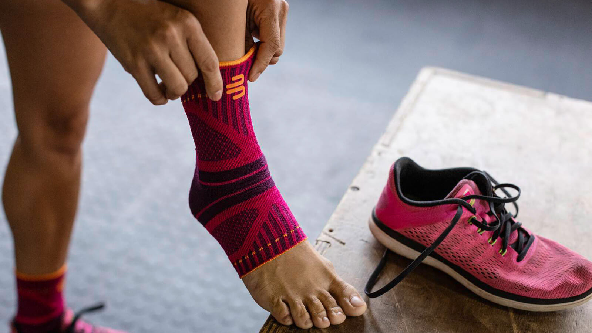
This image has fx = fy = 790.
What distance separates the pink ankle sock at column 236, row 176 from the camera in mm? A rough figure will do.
About 786mm from the camera.
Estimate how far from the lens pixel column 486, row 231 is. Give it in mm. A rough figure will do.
That's 796mm.
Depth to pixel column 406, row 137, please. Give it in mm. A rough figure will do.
It's 1069mm away.
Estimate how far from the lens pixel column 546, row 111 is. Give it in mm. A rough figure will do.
1163mm from the camera.
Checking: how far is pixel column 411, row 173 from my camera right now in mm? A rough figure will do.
It's roughly 846mm from the lens.
